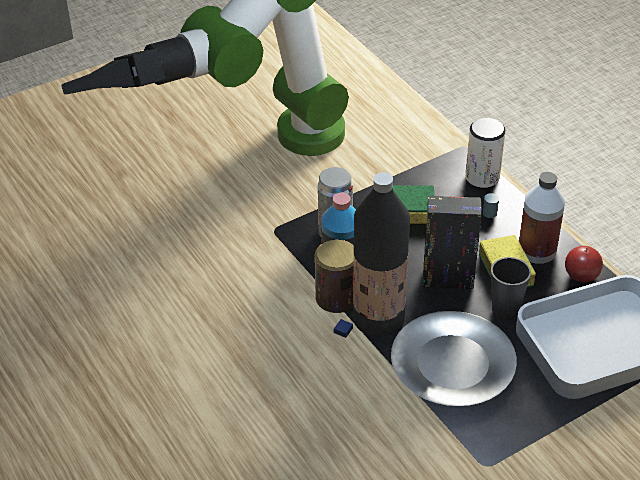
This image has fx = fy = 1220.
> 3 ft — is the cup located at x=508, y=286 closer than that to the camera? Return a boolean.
False
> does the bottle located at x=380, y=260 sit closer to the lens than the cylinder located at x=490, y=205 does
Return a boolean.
True
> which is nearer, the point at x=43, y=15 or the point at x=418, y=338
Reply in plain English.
Of the point at x=43, y=15 and the point at x=418, y=338, the lower depth value goes to the point at x=418, y=338.
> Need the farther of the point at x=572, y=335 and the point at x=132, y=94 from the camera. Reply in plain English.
Of the point at x=572, y=335 and the point at x=132, y=94, the one farther from the camera is the point at x=132, y=94.
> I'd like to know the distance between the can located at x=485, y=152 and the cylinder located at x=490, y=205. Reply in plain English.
The estimated distance from the cylinder located at x=490, y=205 to the can located at x=485, y=152 is 0.3 ft.
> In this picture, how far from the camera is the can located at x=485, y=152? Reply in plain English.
Relative to the camera, the can located at x=485, y=152 sits at a depth of 7.4 ft.
